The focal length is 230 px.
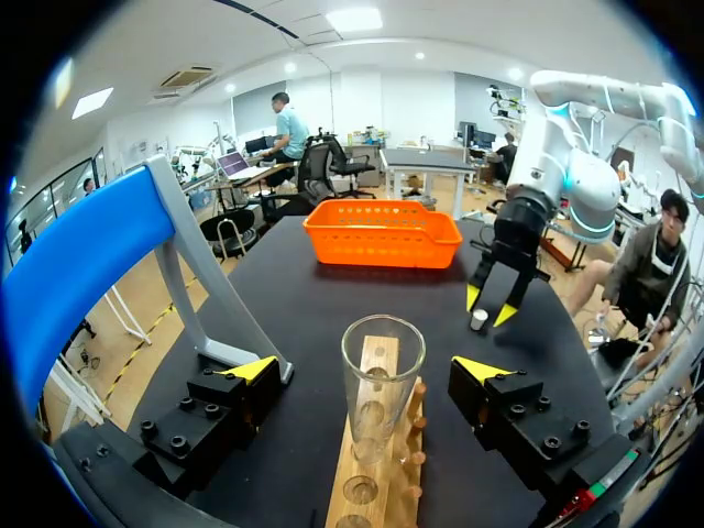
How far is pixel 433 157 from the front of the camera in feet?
6.093

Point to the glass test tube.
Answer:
[382,380]

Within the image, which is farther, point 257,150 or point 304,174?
point 257,150

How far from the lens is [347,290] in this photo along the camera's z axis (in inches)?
15.52

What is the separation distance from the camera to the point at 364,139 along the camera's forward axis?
346.2 centimetres

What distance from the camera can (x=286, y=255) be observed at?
1.635 feet

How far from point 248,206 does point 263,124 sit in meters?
3.646

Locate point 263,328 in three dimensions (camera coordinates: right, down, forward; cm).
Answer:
(-15.2, 8.2, 32.7)

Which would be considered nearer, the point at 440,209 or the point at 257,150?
the point at 440,209

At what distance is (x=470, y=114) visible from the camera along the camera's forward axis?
3.819 meters

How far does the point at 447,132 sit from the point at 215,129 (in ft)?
17.885

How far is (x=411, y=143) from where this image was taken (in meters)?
3.214

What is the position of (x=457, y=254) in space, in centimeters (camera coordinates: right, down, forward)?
(20.4, -4.4, 48.0)

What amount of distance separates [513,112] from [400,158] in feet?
4.138

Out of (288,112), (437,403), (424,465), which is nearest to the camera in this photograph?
(424,465)

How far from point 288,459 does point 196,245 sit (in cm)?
22.3

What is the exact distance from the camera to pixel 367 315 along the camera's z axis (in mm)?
348

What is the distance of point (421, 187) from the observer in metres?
3.342
